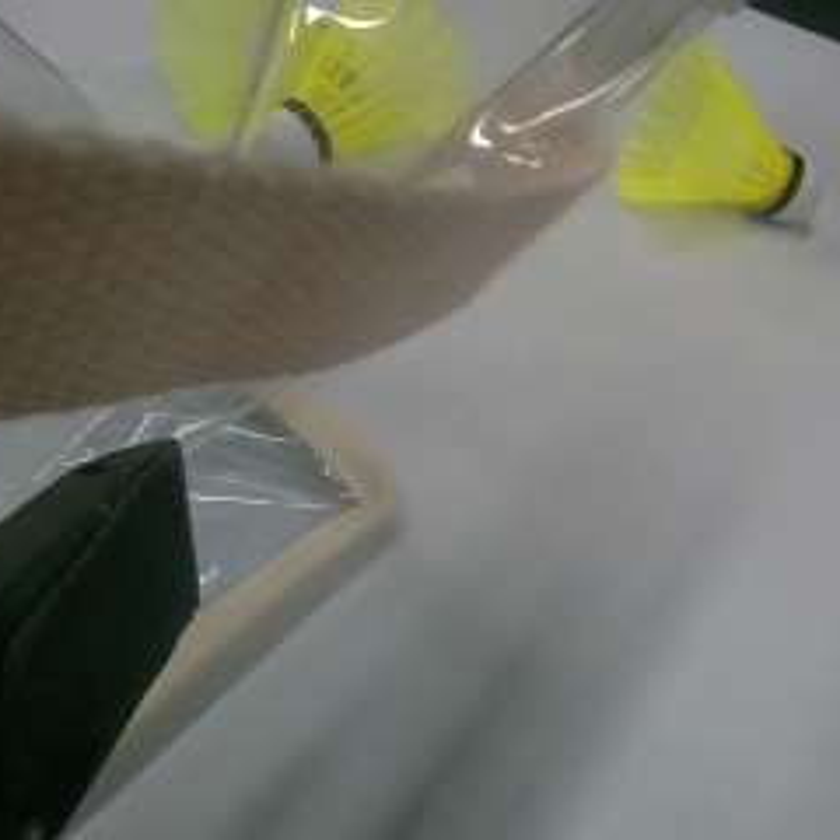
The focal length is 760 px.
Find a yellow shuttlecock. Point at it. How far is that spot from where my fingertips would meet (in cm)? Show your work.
Where the fingertips would meet: pixel (530, 470), depth: about 11.4 cm
Yellow shuttlecock: pixel (376, 96), depth: about 26.9 cm
Ahead = object depth - fingertip depth = 26.9 - 11.4 = 15.5 cm
Right of the fingertips: about -4.1 cm
Down from the fingertips: about -12.2 cm
Distance = sqrt(ahead^2 + right^2 + down^2) = sqrt(15.5^2 + (-4.1)^2 + (-12.2)^2) = 20.1 cm
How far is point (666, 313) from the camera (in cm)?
26.3
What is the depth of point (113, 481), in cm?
7.7
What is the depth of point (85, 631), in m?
0.070
